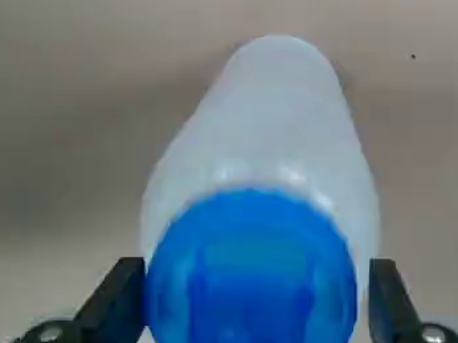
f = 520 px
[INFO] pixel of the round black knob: can't see any round black knob
